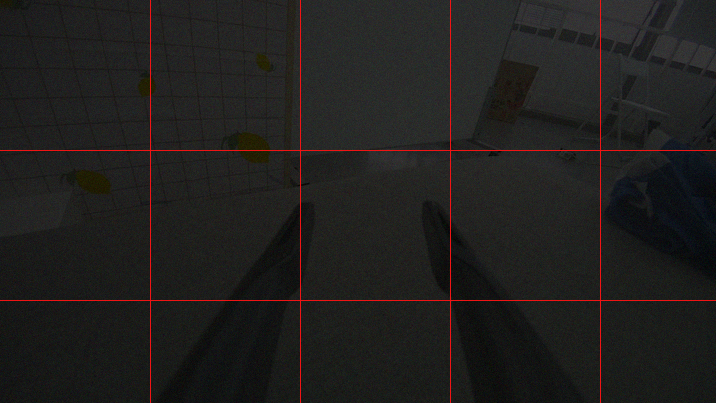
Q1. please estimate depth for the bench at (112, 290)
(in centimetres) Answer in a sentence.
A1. Measured from the camera, the bench at (112, 290) is 14.0 centimetres away.

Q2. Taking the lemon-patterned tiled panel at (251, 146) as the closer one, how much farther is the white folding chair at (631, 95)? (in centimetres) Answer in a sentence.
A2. Relative to the lemon-patterned tiled panel at (251, 146), the white folding chair at (631, 95) is further back by 163.1 centimetres.

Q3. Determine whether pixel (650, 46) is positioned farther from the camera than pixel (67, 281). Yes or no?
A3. yes

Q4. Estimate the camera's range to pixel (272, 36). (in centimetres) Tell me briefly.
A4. The depth of pixel (272, 36) is 60.8 centimetres.

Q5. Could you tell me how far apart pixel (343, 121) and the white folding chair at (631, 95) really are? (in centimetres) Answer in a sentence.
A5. Measured in 3D, the distance from pixel (343, 121) to the white folding chair at (631, 95) is 292.1 centimetres.

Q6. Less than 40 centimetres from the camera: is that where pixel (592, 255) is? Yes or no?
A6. yes

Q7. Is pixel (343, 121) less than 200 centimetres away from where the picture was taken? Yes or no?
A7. yes

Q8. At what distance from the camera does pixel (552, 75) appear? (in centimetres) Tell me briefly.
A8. From the lens, pixel (552, 75) is about 258.8 centimetres away.

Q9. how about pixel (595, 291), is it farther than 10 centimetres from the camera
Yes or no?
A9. yes

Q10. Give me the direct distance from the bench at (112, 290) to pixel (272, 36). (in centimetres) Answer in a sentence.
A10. Between the bench at (112, 290) and pixel (272, 36), the distance is 61.8 centimetres.

